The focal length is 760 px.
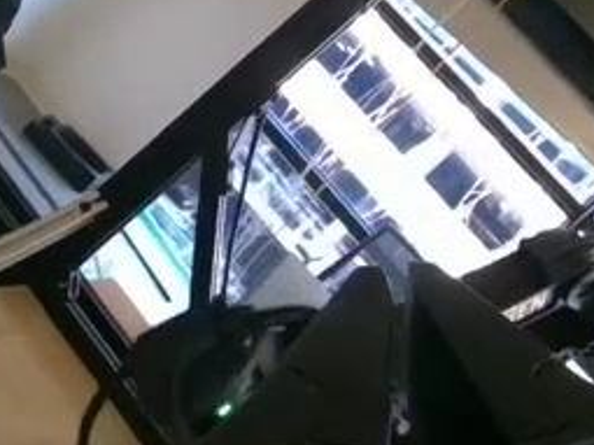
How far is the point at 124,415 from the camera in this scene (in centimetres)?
70.1

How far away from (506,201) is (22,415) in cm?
293.2

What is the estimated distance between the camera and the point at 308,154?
11.320 ft

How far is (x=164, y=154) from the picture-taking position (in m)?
0.703

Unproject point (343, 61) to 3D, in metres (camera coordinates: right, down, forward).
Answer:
(0.213, -0.731, 3.383)

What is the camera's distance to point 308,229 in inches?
136.54

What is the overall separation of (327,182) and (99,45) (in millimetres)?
1184

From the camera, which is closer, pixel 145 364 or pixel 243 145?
pixel 145 364

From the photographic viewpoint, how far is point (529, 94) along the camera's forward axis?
10.563 feet

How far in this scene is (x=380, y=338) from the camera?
80mm

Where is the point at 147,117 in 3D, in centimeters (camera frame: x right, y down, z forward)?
(-65.2, -46.6, 332.3)

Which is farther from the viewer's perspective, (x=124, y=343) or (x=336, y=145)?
(x=336, y=145)

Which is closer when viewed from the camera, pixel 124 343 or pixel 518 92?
pixel 124 343

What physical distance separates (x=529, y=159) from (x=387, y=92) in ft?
2.252

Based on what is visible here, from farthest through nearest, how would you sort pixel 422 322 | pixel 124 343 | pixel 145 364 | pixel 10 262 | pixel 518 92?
pixel 518 92 > pixel 124 343 > pixel 10 262 > pixel 145 364 > pixel 422 322

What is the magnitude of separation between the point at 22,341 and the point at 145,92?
2771 mm

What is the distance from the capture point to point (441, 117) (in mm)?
3304

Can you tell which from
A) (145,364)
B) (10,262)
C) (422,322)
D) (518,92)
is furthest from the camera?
(518,92)

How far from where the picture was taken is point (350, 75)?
11.092 ft

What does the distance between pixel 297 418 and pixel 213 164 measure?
0.643 metres

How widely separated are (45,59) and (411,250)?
6.072ft

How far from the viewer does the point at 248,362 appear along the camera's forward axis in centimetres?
40.1

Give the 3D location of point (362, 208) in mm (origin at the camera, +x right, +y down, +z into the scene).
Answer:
(296, -69, 3412)
